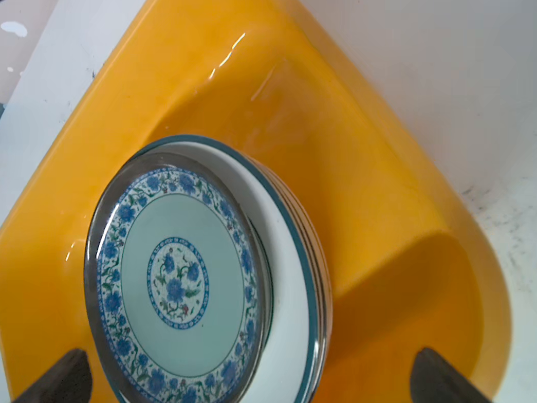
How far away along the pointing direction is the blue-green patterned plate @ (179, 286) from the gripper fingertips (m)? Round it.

0.10

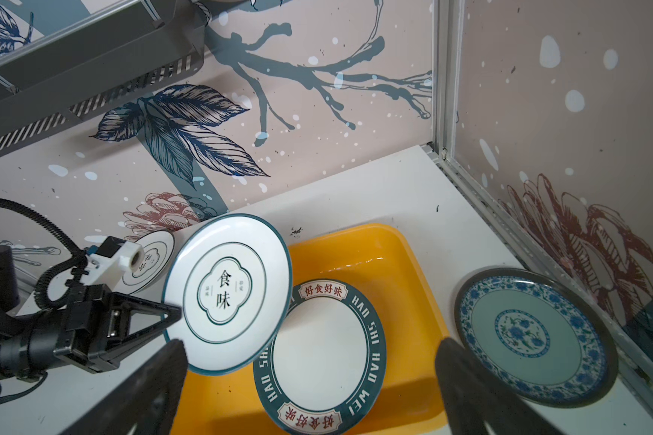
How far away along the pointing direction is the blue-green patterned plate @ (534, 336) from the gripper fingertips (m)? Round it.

0.15

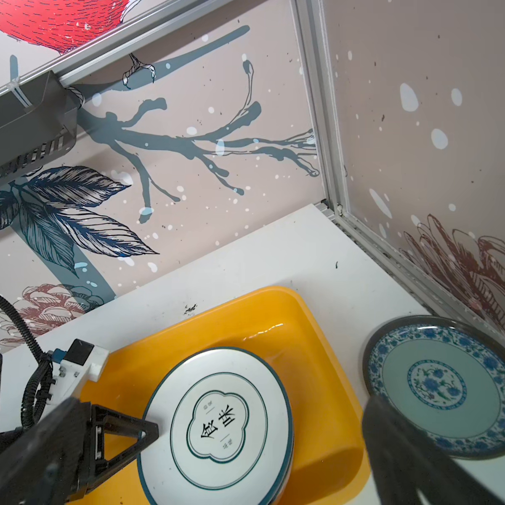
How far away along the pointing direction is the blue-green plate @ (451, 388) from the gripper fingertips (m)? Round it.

0.16

